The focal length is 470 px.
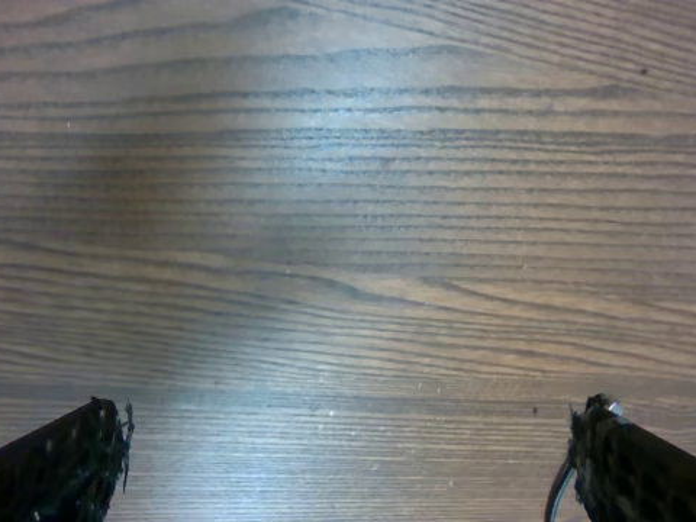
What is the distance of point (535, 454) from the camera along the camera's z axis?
0.306 m

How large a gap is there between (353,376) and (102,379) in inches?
5.08

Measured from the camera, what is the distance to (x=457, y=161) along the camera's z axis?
0.245 meters

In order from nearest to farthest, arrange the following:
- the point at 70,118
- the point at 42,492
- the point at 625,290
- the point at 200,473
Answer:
the point at 42,492 < the point at 70,118 < the point at 200,473 < the point at 625,290

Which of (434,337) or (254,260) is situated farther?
(434,337)

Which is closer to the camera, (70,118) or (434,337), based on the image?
(70,118)

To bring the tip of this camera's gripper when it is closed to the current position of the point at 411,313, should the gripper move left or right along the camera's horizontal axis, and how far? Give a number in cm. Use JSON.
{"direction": "right", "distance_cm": 3.4}

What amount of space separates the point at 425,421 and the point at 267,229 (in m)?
0.149

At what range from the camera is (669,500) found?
69 millimetres

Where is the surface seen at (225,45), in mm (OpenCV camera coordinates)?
(-54, -96, 210)

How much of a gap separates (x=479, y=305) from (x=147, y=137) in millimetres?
193

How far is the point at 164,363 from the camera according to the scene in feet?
0.790

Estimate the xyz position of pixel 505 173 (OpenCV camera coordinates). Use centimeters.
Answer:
(8.5, -4.7, 25.2)

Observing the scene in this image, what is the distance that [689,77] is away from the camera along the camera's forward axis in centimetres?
25.9

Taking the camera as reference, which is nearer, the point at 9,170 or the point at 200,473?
the point at 9,170

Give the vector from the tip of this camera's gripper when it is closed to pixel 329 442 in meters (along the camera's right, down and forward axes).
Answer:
(-0.011, 0.071, 0.177)

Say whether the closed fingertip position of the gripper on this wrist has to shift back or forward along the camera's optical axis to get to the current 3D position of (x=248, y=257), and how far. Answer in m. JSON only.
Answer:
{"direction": "forward", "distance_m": 0.140}

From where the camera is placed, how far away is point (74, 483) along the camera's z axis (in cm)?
8.2

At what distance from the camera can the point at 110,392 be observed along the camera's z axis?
0.239 meters

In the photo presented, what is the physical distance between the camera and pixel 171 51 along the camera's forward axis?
20.6cm

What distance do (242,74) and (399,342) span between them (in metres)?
0.160

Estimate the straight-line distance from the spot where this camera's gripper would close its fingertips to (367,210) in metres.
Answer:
0.158

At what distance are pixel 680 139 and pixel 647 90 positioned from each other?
3.8 centimetres

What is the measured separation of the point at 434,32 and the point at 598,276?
0.560ft

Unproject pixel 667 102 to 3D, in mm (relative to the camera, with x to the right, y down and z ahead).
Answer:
(181, -90, 260)

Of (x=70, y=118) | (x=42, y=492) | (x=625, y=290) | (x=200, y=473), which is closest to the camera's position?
(x=42, y=492)

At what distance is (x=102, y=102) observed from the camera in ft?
0.676
